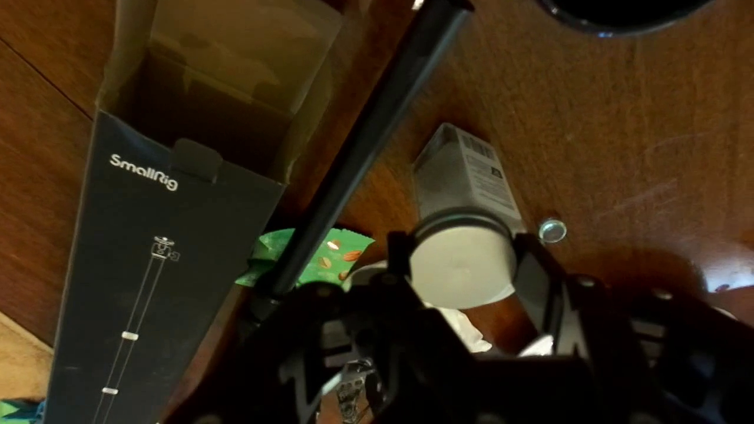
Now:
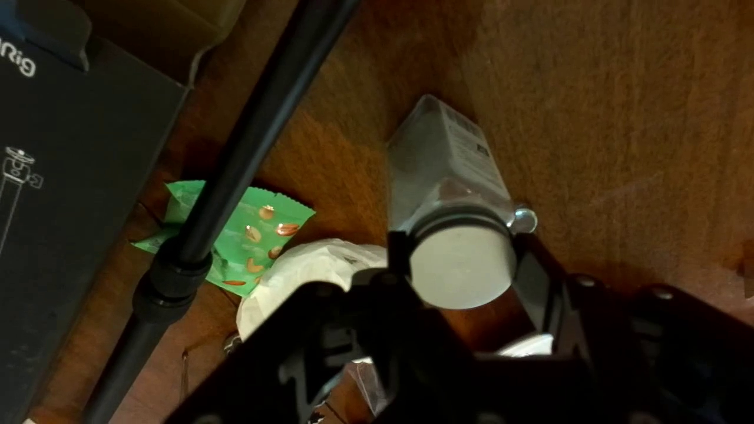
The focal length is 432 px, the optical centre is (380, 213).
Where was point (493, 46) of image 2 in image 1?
[516, 99]
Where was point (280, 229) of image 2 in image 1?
[346, 256]
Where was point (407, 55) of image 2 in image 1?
[444, 114]
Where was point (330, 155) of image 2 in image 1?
[384, 195]
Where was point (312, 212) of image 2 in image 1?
[371, 240]
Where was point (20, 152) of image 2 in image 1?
[164, 238]
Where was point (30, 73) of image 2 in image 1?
[174, 188]
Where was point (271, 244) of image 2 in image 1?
[340, 268]
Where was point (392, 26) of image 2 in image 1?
[430, 95]
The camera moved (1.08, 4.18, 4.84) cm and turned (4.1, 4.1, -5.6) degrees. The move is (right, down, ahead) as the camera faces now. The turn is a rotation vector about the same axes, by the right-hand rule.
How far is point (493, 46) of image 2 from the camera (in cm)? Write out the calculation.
In image 1: (516, 99)
Lens distortion: small
Corrected for the turn = (516, 99) rotated by (-4.1, -4.1, 5.6) degrees = (490, 145)
Parallax in y = 145 - 46 = 99 px
Pixels from centre = 145 - 213 = -68 px
Depth = (focal length · move down - pixels from centre · move ahead) / parallax = (432 · 4.18 - (-68) · 4.84) / 99 = (1805.76 - (-329.12)) / 99 = 2134.88 / 99 = 21.6 cm
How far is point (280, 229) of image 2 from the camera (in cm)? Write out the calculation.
In image 1: (346, 256)
Lens distortion: small
Corrected for the turn = (346, 256) rotated by (-4.1, -4.1, 5.6) degrees = (309, 283)
Parallax in y = 283 - 229 = 54 px
Pixels from centre = 283 - 213 = 70 px
Depth = (focal length · move down - pixels from centre · move ahead) / parallax = (432 · 4.18 - 70 · 4.84) / 54 = (1805.76 - 338.8) / 54 = 1466.96 / 54 = 27.2 cm
